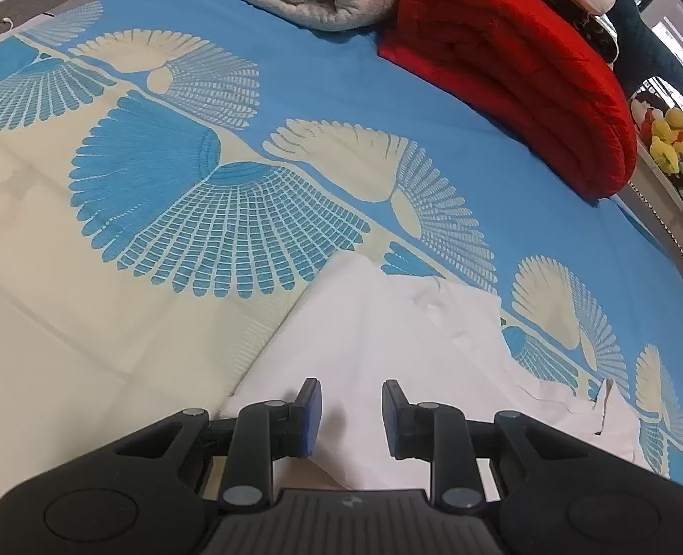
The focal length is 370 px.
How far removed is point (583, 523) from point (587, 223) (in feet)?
2.382

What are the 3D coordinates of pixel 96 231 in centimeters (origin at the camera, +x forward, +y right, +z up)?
(22.5, -17.6, 3.6)

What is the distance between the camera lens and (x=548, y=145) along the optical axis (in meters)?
0.615

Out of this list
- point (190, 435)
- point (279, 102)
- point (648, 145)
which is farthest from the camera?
point (648, 145)

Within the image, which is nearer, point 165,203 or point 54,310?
point 54,310

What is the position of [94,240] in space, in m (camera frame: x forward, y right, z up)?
(0.222, -0.175, 0.029)

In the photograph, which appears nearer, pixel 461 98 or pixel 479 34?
pixel 479 34

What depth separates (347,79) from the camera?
0.465 meters

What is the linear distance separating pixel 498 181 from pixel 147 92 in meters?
0.472

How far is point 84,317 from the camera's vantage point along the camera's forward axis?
195 millimetres

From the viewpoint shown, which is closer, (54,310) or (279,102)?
(54,310)

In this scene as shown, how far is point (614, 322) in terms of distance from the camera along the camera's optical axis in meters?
0.472

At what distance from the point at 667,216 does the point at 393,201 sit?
1397 mm

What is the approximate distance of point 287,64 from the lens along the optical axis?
42.8 centimetres

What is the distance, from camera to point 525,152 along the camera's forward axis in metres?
0.624

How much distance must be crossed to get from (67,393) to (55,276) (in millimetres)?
80

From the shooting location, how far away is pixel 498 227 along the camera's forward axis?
43.6 cm

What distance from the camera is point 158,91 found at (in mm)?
316

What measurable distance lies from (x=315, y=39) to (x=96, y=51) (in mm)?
332

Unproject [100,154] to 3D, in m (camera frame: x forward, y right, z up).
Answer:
(0.255, -0.203, 0.106)

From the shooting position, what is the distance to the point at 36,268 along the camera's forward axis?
0.632 ft

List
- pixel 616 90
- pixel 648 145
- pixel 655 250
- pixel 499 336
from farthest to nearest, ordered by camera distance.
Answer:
pixel 648 145 → pixel 655 250 → pixel 616 90 → pixel 499 336

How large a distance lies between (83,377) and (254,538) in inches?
7.63
